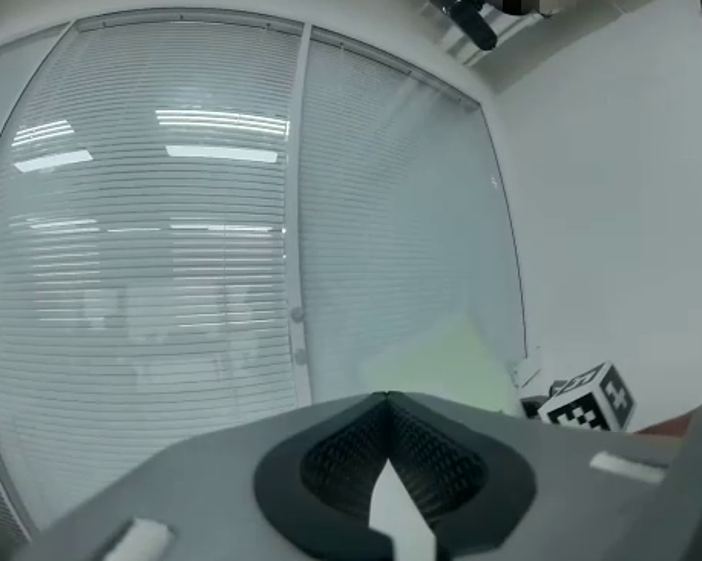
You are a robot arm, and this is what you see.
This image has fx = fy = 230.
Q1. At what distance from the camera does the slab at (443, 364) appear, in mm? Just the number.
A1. 752

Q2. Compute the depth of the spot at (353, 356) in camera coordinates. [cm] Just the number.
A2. 64.0

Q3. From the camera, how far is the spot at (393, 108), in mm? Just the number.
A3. 837

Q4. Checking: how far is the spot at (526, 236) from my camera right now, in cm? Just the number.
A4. 108.5

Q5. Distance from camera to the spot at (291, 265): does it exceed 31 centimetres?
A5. yes

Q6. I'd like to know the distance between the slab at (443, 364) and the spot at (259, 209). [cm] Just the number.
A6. 76.6

